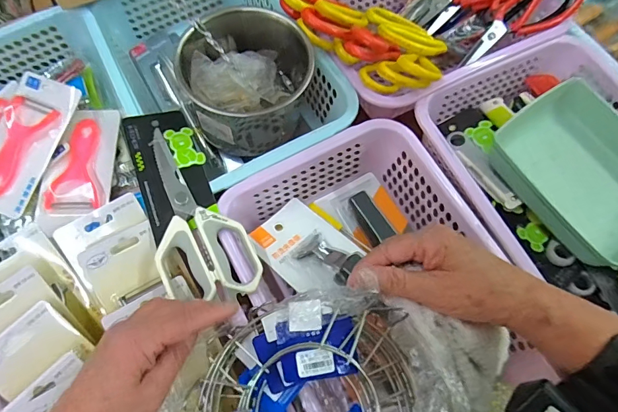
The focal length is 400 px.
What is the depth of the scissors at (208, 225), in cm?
42.0
